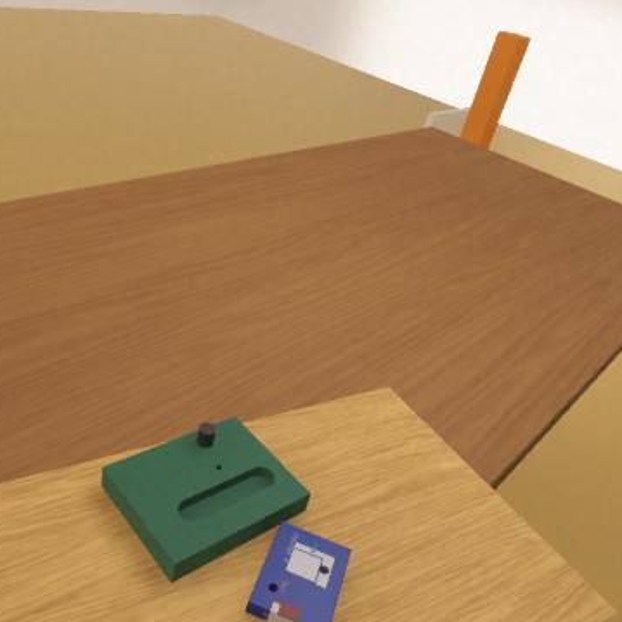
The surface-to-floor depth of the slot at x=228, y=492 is 1.1 cm.
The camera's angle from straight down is 60 degrees.
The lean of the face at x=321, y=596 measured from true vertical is 90 degrees.
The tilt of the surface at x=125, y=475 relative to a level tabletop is 0 degrees.
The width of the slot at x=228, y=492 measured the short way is 2.2 cm.
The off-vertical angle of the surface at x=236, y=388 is 90 degrees.
